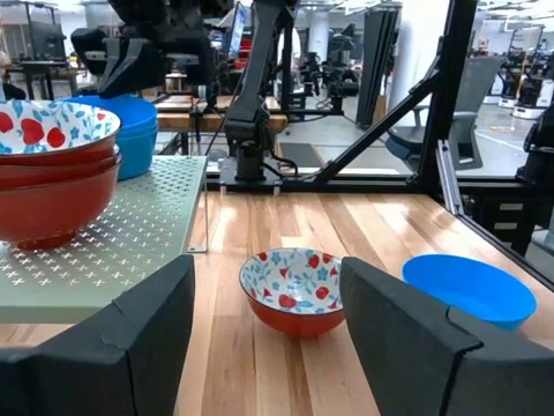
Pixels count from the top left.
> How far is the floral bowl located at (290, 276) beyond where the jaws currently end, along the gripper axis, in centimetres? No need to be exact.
Estimated 28 centimetres.
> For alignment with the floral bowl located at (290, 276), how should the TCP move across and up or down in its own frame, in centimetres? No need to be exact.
It's 5 centimetres to the right and 16 centimetres down in the gripper's frame.
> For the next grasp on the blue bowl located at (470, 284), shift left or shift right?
Pretty sure it's right.
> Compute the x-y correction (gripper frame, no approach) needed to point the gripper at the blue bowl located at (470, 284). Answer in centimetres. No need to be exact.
The in-plane displacement from the gripper axis to the blue bowl located at (470, 284) amounts to 25 centimetres to the right and 17 centimetres down.
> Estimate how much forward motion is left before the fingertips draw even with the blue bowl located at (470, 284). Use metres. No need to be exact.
Close to 0.27 metres.
